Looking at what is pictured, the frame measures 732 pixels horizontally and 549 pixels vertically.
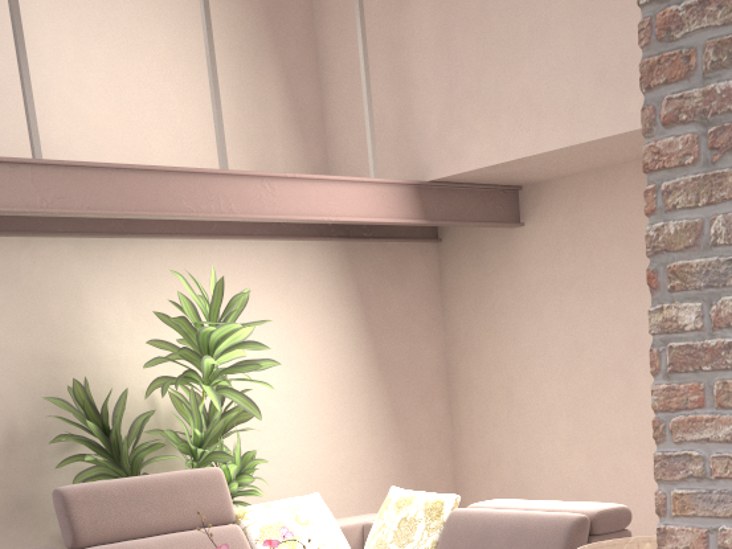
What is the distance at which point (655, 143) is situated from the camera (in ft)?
8.48

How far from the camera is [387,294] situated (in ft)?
24.1

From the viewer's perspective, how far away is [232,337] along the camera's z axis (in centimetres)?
600

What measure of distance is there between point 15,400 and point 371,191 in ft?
6.61

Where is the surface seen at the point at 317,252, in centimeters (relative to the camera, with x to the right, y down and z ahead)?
(-27, -11, 708)

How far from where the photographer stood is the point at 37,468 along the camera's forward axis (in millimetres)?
5903

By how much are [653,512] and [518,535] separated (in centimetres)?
168

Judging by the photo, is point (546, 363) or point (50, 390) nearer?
point (50, 390)

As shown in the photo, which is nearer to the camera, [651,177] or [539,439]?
[651,177]

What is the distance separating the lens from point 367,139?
6.50 m

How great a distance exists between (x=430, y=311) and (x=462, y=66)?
161cm

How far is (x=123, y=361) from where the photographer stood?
6.26 m

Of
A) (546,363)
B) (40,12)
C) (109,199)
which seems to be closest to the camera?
(109,199)

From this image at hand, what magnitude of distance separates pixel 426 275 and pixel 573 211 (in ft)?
3.73

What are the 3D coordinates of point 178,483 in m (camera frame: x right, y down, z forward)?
(-0.83, 0.88, 5.32)

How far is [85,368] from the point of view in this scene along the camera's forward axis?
6135 mm

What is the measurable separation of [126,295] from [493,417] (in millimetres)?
2245

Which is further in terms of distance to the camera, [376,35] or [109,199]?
[376,35]

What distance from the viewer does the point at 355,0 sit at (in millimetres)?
6542

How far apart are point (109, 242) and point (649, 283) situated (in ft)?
13.6

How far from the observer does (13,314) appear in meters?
5.96

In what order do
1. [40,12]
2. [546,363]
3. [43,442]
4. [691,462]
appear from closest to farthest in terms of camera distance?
[691,462], [43,442], [40,12], [546,363]

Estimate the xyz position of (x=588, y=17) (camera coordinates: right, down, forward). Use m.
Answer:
(0.98, -1.07, 5.81)
